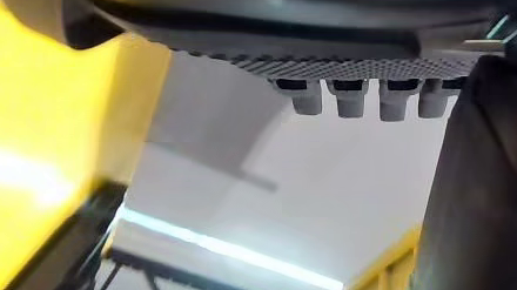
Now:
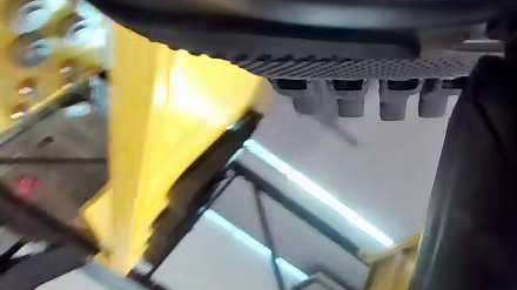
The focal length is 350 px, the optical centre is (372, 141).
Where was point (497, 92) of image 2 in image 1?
on the gripper
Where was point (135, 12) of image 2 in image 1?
on the gripper
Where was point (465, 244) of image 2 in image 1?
on the gripper
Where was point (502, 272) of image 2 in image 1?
on the gripper
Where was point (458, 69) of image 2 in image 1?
on the gripper
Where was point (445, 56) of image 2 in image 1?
on the gripper
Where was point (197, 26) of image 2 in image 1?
on the gripper
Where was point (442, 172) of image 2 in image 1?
on the gripper
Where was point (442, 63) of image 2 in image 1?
on the gripper
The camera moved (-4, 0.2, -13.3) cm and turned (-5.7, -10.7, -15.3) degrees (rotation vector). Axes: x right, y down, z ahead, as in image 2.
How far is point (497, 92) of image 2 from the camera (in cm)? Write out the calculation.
In image 1: it moves with the camera, so can't triangulate
Estimated depth ≈ 5.4 cm
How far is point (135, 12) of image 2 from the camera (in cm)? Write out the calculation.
In image 1: it moves with the camera, so can't triangulate
Estimated depth ≈ 6.0 cm
